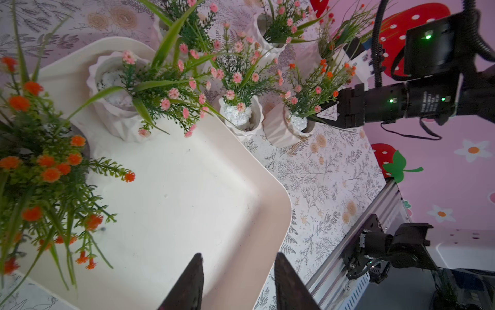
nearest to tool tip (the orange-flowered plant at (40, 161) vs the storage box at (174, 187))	orange-flowered plant
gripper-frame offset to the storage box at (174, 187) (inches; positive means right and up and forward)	-4.4, -3.1, 6.9
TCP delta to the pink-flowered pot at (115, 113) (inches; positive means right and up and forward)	-5.8, 1.7, 5.6
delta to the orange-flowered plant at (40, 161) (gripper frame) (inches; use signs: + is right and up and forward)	-5.6, 1.3, 1.9
